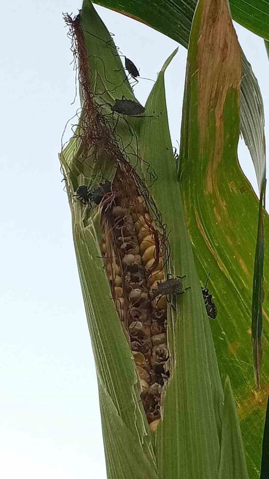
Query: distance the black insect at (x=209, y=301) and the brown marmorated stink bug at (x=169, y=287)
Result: About 53 mm, straight-line.
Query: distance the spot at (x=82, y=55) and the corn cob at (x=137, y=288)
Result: About 139 mm, straight-line.
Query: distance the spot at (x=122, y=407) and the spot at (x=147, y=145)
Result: About 132 mm, straight-line.
